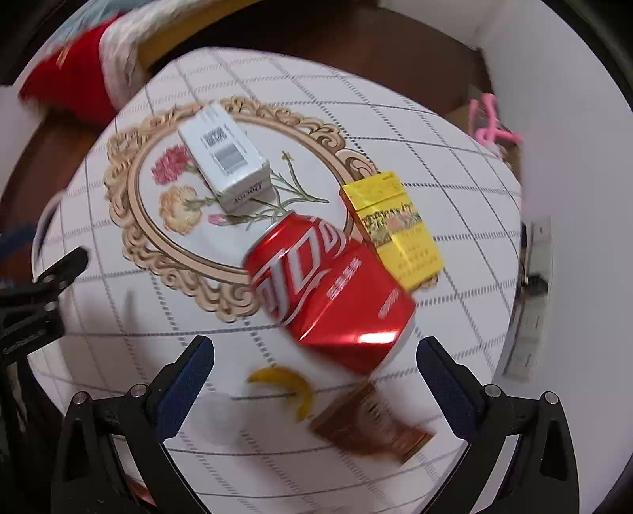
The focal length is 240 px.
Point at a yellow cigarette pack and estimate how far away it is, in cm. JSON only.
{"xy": [396, 229], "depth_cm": 19.2}
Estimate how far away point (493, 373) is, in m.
0.190
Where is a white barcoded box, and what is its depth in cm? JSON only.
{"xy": [230, 158], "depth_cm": 16.8}
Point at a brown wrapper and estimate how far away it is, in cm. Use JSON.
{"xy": [372, 427], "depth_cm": 17.0}
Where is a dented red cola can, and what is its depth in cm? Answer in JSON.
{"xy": [332, 293], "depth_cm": 14.3}
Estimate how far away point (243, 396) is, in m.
0.171
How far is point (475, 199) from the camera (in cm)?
22.2
